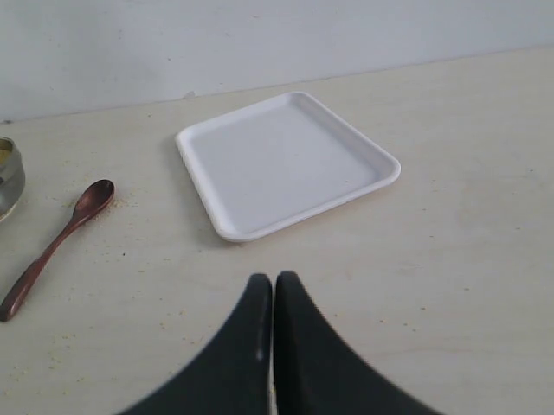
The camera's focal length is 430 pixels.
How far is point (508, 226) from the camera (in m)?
0.35
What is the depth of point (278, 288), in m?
0.10
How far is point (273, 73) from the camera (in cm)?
65.4
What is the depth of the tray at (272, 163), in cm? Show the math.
Actual size ≈ 19.6 cm
Edge pixels: (198, 193), (354, 129)
Size in the image = √((354 − 198)² + (193 − 129)²) = 169 px
Depth = focal length × actual size / size in the image = 430 × 19.6 / 169 = 49.9 cm
